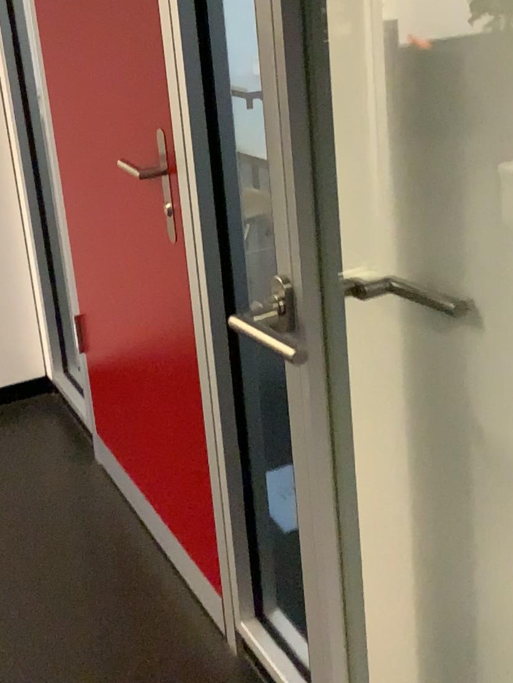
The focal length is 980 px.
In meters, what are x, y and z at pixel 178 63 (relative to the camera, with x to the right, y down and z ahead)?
(-0.14, -0.50, 1.72)

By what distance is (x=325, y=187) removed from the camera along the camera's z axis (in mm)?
1043

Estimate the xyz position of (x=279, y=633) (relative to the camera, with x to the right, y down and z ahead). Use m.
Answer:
(0.05, 0.58, 2.04)

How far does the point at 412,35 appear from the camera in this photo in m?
1.05

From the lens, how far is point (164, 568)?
2.47m

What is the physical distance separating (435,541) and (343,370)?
0.96 ft

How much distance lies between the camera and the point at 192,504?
225 cm

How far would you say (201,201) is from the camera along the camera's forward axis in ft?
5.75

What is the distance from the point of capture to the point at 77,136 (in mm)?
2374

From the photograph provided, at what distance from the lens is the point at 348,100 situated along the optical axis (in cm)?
121

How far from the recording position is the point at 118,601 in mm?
2379

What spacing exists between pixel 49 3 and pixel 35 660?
152 cm

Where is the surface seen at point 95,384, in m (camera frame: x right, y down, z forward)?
(-0.43, 0.11, 2.62)

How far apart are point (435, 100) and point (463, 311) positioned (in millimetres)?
238

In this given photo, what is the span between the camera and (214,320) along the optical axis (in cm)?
183
